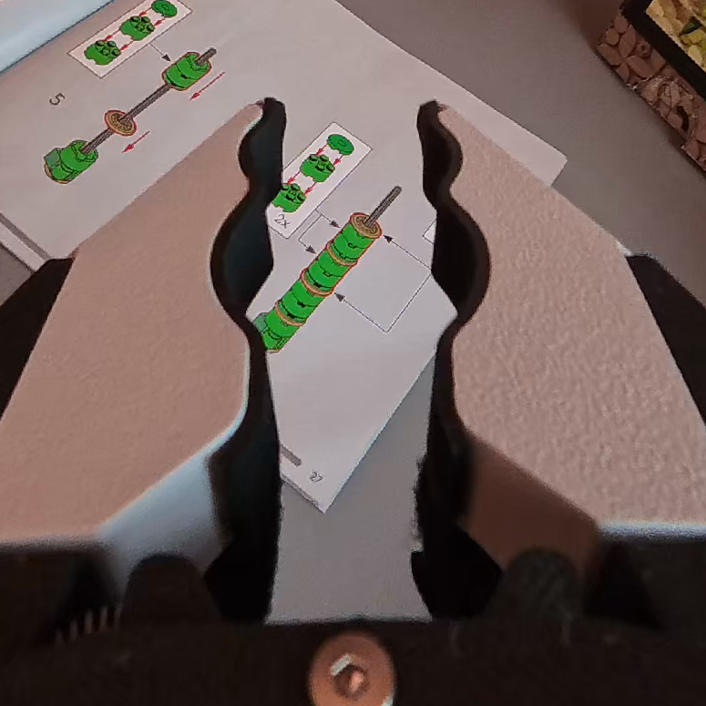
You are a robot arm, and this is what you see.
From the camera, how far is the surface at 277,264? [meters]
0.263 meters

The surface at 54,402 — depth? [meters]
0.079 meters

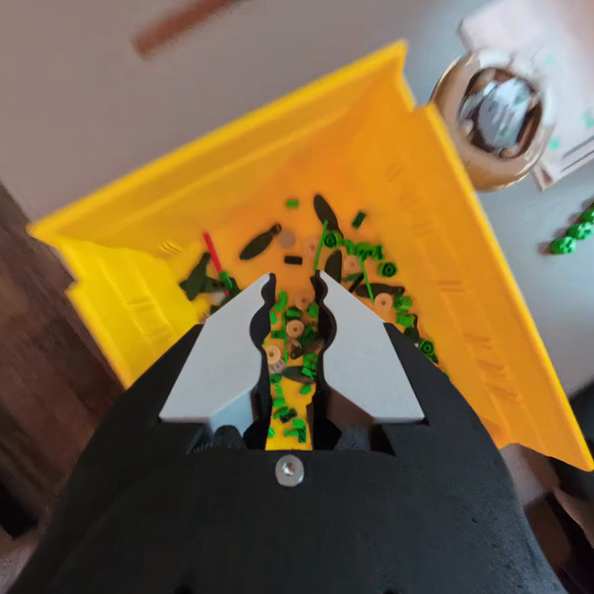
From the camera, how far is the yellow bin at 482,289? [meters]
0.160 meters

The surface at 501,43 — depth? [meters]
0.236 meters

